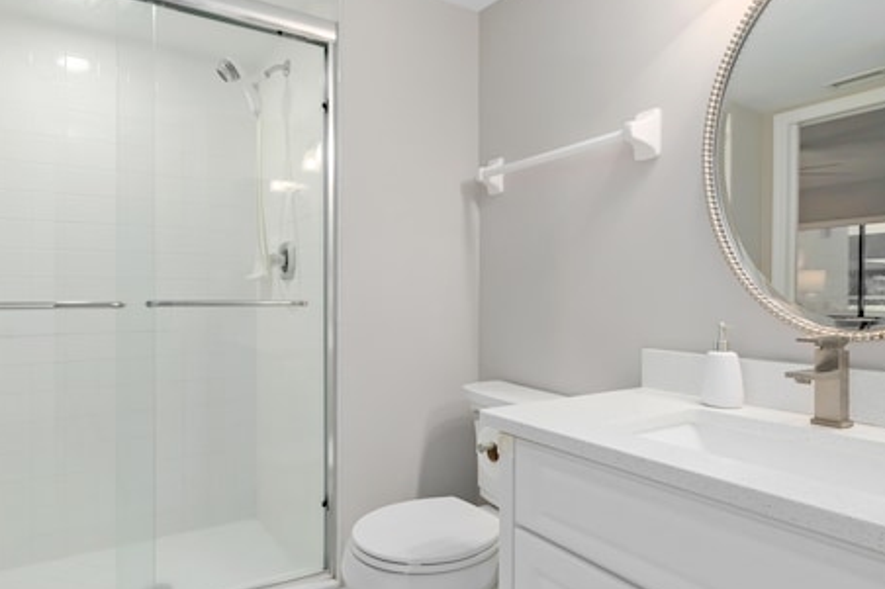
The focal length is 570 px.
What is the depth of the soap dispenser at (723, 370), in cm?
123.2
